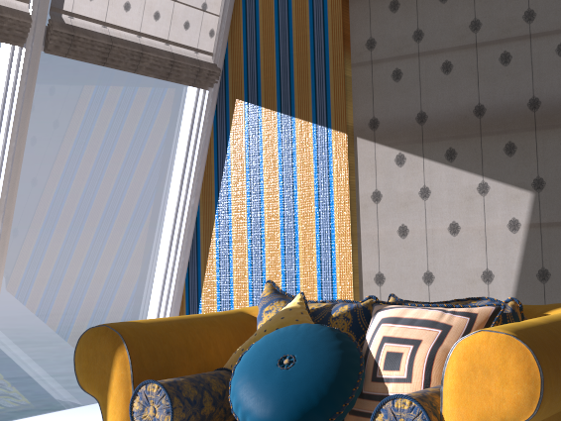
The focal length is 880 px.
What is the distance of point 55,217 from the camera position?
28.9 metres

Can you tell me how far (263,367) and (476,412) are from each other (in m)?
0.83

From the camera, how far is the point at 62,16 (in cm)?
466

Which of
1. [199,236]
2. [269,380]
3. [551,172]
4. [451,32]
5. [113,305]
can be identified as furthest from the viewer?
[113,305]

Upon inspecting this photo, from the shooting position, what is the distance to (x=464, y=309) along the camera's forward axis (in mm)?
2983

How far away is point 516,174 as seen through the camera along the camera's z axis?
4.59m

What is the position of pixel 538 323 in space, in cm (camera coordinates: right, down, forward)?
(77, 34, 258)

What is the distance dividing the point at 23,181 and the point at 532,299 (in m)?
25.6

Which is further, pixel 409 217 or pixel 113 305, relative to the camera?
pixel 113 305

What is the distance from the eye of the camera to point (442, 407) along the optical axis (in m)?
2.48

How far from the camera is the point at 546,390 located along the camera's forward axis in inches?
91.0

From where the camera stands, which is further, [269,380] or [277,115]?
[277,115]

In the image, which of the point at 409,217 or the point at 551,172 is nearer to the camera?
the point at 551,172

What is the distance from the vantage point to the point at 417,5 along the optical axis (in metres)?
4.95

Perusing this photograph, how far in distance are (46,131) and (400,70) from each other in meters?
25.3

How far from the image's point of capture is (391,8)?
5052 mm

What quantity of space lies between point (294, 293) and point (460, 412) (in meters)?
2.94

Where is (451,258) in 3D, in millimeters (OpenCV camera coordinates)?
(940, 262, 4789)

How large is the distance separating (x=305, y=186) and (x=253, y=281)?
70 cm

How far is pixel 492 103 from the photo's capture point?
4675 mm

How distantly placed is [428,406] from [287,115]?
3.14m

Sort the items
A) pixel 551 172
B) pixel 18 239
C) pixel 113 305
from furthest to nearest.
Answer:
pixel 113 305
pixel 18 239
pixel 551 172

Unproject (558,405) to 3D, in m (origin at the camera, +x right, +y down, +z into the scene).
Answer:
(0.78, 0.55, 2.44)
